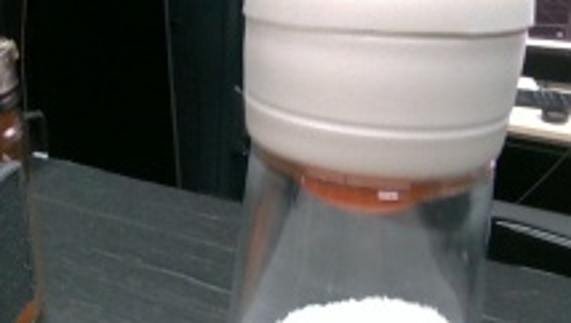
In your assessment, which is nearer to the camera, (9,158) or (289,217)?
(289,217)

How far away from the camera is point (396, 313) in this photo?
105mm

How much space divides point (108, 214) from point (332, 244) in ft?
0.74

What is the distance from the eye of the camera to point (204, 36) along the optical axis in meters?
1.48

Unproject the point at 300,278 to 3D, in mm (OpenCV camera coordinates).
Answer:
(2, 21, 107)

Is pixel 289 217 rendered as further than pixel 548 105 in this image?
No

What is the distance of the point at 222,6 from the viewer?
1.44 metres

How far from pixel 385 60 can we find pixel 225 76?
1436 mm

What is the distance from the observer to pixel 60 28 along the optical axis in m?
1.33

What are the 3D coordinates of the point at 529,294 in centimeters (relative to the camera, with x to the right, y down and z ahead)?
(10.4, 5.7, 25.5)

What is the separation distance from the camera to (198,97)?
153.9 cm

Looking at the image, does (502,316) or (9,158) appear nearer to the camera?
(9,158)

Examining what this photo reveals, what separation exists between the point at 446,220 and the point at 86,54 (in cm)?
135.8

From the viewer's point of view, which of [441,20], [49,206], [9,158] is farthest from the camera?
[49,206]

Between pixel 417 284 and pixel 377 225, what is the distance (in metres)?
0.01

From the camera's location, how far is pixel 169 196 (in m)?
0.33

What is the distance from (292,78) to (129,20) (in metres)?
1.27

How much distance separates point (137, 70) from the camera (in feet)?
4.31

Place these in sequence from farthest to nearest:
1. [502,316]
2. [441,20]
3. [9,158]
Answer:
[502,316], [9,158], [441,20]

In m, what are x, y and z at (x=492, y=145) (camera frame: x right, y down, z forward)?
(0.035, -0.003, 0.101)

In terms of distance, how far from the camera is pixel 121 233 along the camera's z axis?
0.933ft

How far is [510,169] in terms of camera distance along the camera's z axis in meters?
1.63
